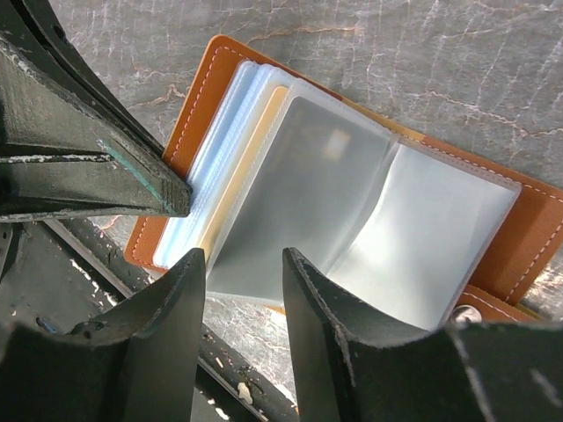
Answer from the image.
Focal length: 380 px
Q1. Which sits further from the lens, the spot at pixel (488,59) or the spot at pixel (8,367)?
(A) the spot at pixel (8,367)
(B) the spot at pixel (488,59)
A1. (B) the spot at pixel (488,59)

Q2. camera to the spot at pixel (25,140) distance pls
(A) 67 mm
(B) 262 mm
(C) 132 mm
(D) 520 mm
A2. (C) 132 mm

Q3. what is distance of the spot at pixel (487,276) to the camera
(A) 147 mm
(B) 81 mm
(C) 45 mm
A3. (A) 147 mm

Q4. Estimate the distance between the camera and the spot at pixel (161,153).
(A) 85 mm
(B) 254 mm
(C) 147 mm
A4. (C) 147 mm

